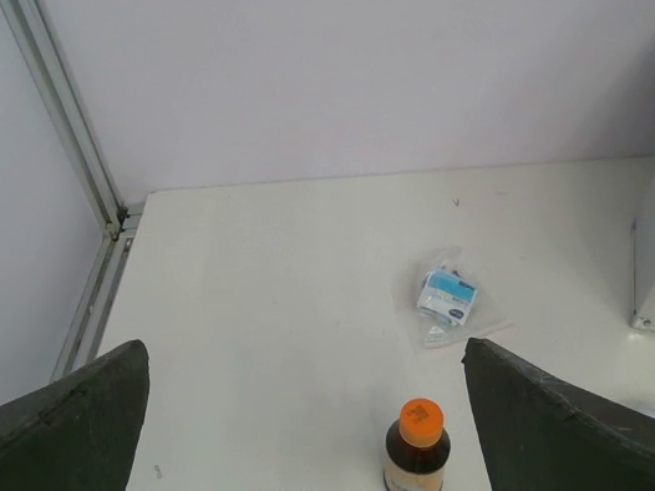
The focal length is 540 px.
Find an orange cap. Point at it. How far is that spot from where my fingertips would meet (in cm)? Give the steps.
Where the fingertips would meet: at (306, 353), depth ~ 14.9 cm
Orange cap: at (421, 418), depth ~ 34.6 cm
Ahead = object depth - fingertip depth = 34.6 - 14.9 = 19.7 cm
Right of the fingertips ~ 7.1 cm
Down from the fingertips ~ 6.5 cm
Distance = sqrt(ahead**2 + right**2 + down**2) = sqrt(19.7**2 + 7.1**2 + 6.5**2) = 21.9 cm
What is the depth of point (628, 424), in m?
0.087
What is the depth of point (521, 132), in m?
0.666
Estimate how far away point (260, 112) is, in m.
0.635
